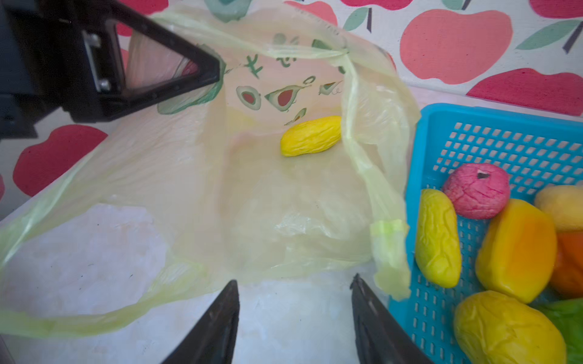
(1) The longer yellow fruit at pixel 517,254 — left of the gripper or not? True or false?
Solution: false
(2) How far must I translate sideways so my jaws align with the dimpled yellow-orange fruit at pixel 438,253 in centimeters? Use signs: + is right.
Solution: 16.0
(3) From where this photo was taken, how far away is the basket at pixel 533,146 in centimeters?
Solution: 25.8
(4) how do i move the hand so it points straight at the basket, left/right and up/down
Give it in centimeters. Count right and down as positive.
Solution: (30.6, -0.1)
(5) Along the direction of approach, how far does the longer yellow fruit at pixel 517,254 lie ahead of the tips in centimeters?
Solution: 9.5
(6) Along the line the hand is pointing, how far ahead of the fingertips does the dimpled yellow-orange fruit at pixel 438,253 lie in centimeters?
Solution: 10.1
